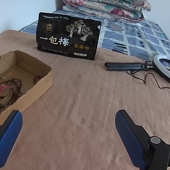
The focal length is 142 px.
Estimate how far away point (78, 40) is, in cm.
50.7
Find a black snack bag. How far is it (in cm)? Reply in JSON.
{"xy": [69, 36], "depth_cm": 50.9}
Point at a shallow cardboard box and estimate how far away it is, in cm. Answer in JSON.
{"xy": [34, 89], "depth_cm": 32.8}
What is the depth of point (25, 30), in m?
0.747
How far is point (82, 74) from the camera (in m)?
0.465
